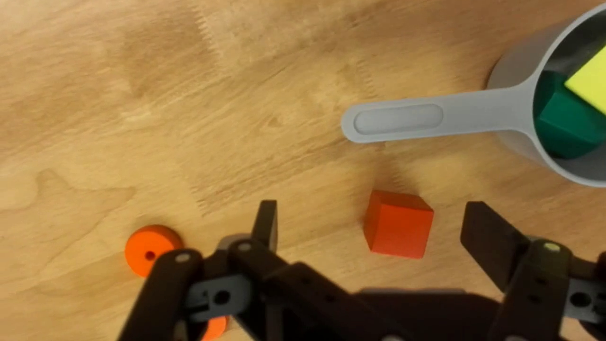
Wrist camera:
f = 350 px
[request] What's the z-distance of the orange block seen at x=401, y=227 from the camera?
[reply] I'd estimate 20.6 centimetres.
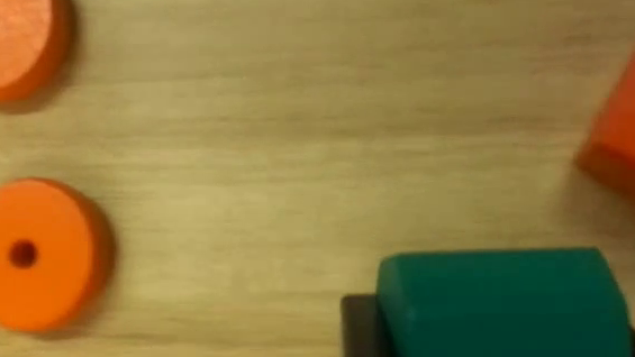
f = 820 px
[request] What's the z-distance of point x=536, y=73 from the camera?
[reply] I'd estimate 19.1 centimetres.
